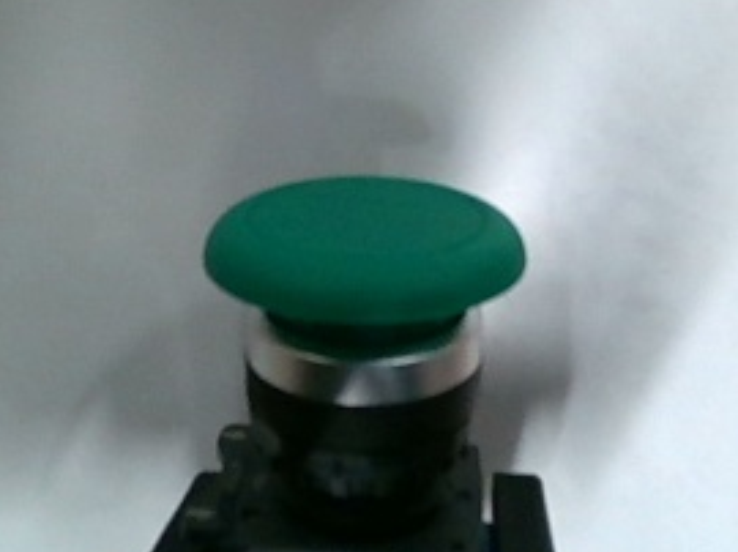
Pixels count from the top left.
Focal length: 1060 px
button pixel ... column 362, row 342
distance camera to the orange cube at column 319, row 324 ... Not in this picture
